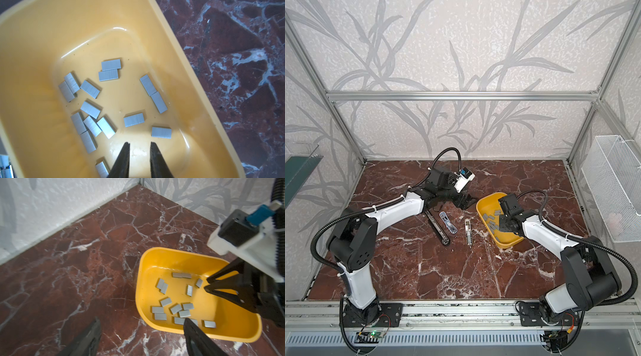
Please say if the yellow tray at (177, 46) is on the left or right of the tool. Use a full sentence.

Relative to my fingers, the yellow tray at (177, 46) is on my right.

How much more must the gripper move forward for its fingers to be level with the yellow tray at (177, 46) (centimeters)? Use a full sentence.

The yellow tray at (177, 46) lies ahead of the gripper tips, along the gripper axis, by 2.8 cm.

